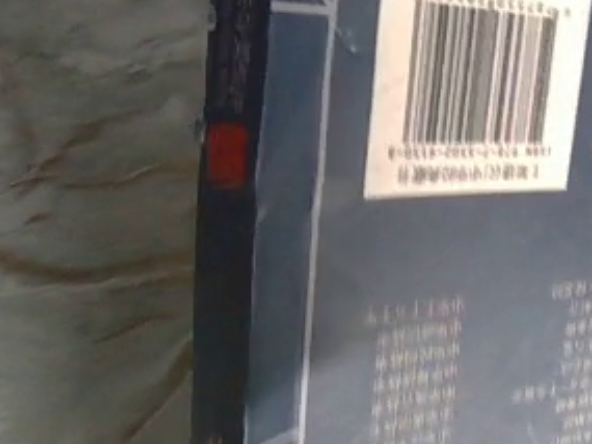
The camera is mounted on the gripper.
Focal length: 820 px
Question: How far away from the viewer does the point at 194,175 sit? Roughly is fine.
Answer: The point at 194,175 lies at roughly 7 inches from the camera.

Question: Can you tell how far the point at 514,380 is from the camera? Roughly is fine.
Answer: The range from the camera to the point at 514,380 is 4 inches.

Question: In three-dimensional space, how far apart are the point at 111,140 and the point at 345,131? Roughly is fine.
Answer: The vector from the point at 111,140 to the point at 345,131 has a length of 3 inches.

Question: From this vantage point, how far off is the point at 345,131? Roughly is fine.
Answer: The point at 345,131 lies at roughly 4 inches from the camera.

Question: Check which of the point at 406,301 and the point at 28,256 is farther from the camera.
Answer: In terms of distance to the camera, between the point at 406,301 and the point at 28,256 the larger belongs to the point at 28,256.

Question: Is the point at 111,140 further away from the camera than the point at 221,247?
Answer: Yep.

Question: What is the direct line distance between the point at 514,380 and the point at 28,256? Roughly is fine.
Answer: A string stretched from the point at 514,380 to the point at 28,256 would measure 3 inches.

